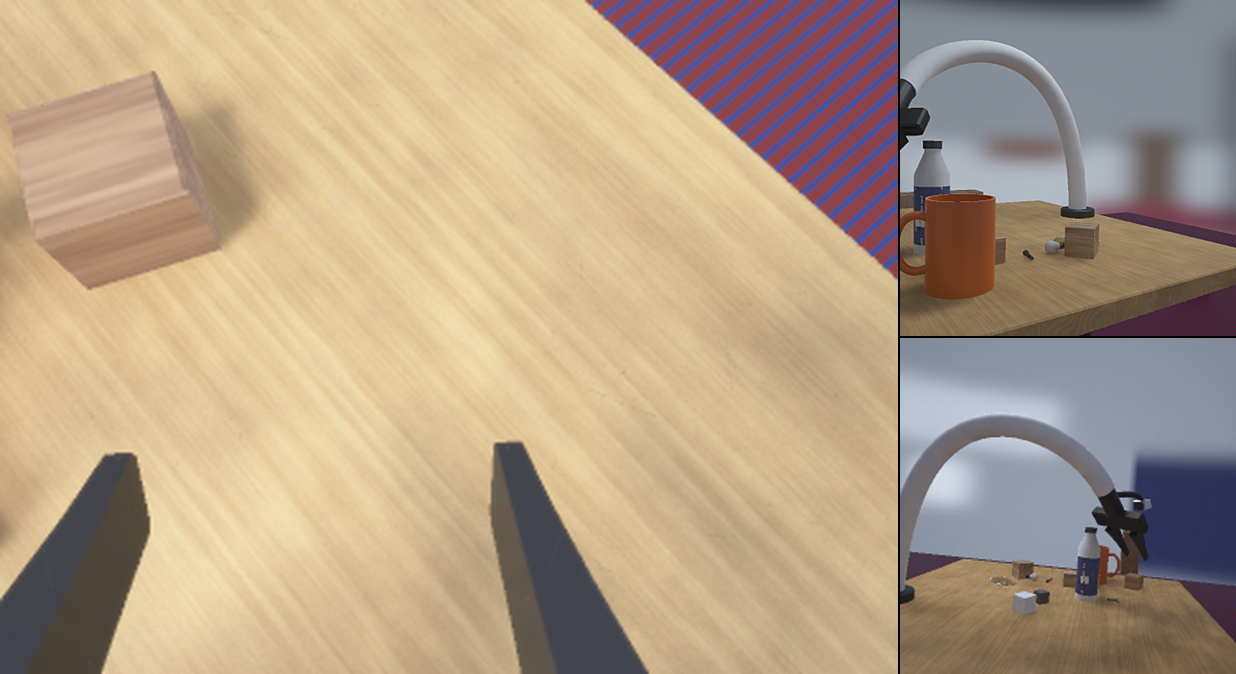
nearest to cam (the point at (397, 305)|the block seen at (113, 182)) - The block seen at (113, 182).
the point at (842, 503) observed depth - 23.5 cm.
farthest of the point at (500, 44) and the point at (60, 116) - The point at (500, 44).
